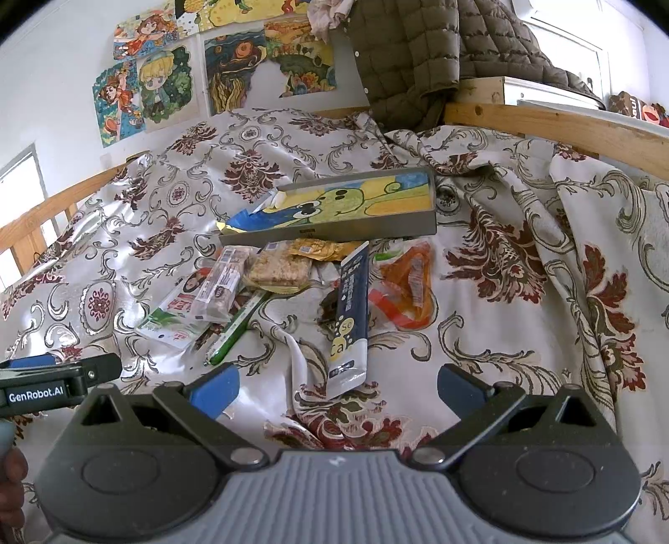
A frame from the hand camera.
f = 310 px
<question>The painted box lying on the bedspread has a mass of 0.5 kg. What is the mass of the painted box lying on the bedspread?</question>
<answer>The mass of the painted box is 0.5 kg.</answer>
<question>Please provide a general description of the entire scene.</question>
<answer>A bed with a wooden frame is covered with a shiny, pale bedspread patterned with dark red flowers and scrolls, on which lie a painted box and several packaged items. A dark puffer jacket hangs over the frame, and colourful drawings are fixed to the white wall behind. Black gripper parts and part of a hand are visible in the foreground.</answer>
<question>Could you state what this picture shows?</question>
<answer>The picture shows a gripper in front of a bed on which a colourful box and an assortment of packaged items are laid out upon a floral bedspread.</answer>
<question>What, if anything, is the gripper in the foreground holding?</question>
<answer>Nothing.</answer>
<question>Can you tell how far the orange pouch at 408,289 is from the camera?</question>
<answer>314 mm</answer>
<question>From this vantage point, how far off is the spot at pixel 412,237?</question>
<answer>420 mm</answer>
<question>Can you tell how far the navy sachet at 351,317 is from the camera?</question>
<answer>270 mm</answer>
